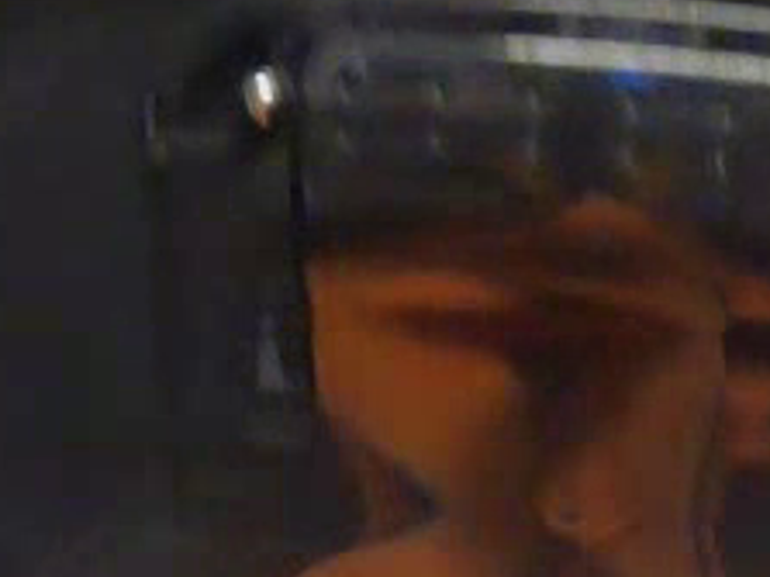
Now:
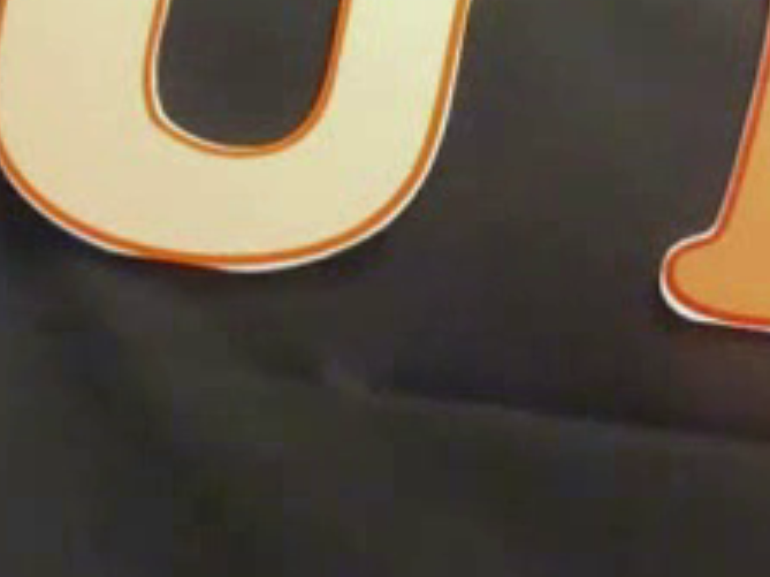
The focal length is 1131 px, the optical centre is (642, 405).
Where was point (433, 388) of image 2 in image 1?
out of view
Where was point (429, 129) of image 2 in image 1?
out of view
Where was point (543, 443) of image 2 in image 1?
out of view
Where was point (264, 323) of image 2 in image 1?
out of view
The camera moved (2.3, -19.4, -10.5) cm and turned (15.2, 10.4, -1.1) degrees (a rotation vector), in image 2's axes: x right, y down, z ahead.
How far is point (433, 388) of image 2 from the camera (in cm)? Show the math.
Same point in image 1: out of view, so can't triangulate
Depth by eye ~ 66.1 cm
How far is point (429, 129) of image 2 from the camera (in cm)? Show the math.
Same point in image 1: out of view, so can't triangulate
Depth by eye ~ 62.3 cm
